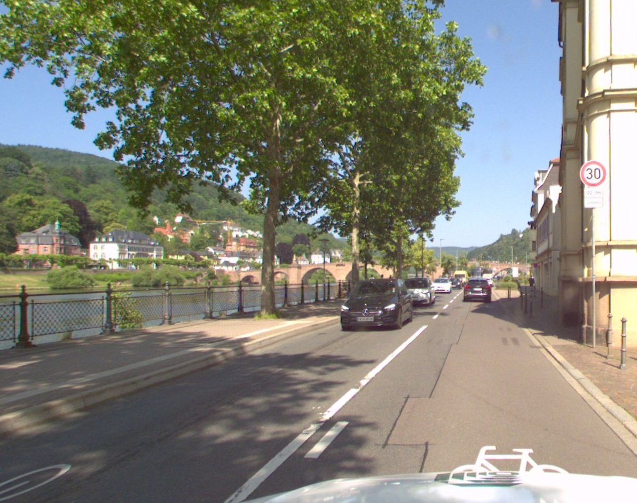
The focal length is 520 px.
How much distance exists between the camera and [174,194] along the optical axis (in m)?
21.0

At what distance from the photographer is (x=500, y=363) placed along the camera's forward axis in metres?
8.92

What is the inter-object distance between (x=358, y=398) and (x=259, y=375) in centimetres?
285

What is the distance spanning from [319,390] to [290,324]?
9520 millimetres

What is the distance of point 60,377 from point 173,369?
1480 millimetres

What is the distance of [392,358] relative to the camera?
9925 millimetres

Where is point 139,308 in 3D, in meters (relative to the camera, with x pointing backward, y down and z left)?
(-16.79, 1.64, 4.80)

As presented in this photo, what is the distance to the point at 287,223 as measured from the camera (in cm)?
3104

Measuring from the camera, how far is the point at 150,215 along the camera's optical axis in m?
23.3

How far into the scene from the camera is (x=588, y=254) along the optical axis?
36.0ft

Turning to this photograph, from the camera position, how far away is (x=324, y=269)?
105 ft

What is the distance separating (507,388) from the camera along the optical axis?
6.73 meters

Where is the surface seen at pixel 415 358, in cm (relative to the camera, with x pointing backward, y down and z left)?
(-976, 202, -185)

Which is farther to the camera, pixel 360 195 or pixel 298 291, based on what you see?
pixel 360 195

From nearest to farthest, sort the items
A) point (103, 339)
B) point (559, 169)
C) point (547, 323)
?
1. point (103, 339)
2. point (547, 323)
3. point (559, 169)

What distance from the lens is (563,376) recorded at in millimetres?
7563

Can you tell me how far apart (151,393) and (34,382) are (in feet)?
5.29

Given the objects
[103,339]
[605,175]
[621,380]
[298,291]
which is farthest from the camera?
[298,291]

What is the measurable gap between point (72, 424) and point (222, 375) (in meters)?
2.93

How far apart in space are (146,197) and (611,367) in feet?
63.7

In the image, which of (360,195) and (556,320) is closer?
(556,320)

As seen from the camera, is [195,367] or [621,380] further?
[195,367]

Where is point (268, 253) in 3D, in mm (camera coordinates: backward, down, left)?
(-19982, 123, 1575)
